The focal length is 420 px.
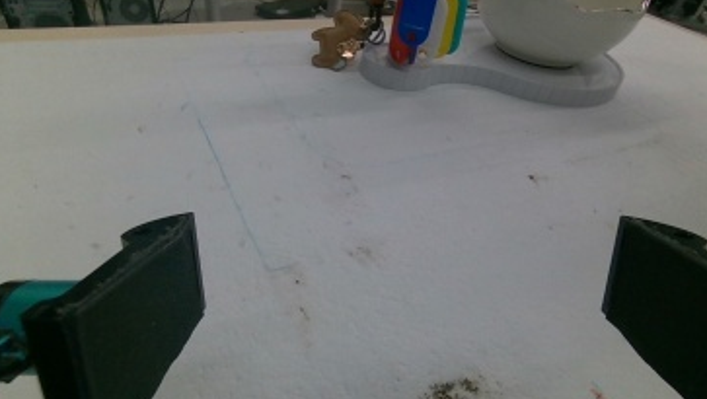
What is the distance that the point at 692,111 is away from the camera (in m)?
0.365

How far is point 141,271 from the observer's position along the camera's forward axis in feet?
0.230

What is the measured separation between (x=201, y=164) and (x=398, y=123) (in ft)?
0.426

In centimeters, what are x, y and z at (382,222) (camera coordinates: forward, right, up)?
(21.0, 1.5, -1.2)

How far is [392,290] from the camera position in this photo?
17.9cm

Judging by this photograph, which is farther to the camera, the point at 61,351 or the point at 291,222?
the point at 291,222

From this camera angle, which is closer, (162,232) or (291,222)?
(162,232)

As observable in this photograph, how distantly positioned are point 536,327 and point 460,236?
2.19 inches

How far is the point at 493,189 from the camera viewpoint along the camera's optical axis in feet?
0.794

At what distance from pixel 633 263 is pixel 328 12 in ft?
7.645

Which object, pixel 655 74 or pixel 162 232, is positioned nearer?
pixel 162 232

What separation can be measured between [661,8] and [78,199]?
3.713 m

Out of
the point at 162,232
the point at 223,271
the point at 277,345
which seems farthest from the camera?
the point at 223,271

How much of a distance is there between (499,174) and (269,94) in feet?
0.530

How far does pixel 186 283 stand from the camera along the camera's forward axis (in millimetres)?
85

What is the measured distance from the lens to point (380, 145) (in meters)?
0.262

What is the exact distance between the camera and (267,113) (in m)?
0.273

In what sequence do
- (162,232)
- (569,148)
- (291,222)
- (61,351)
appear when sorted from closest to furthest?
(61,351), (162,232), (291,222), (569,148)

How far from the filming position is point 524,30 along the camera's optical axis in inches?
13.22

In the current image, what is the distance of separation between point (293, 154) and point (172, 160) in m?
0.064

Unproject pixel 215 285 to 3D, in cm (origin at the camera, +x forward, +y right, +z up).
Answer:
(17.1, -5.6, -3.5)

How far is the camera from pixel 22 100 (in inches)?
9.88

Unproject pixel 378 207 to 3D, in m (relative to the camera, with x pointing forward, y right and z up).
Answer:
(0.218, 0.013, -0.004)
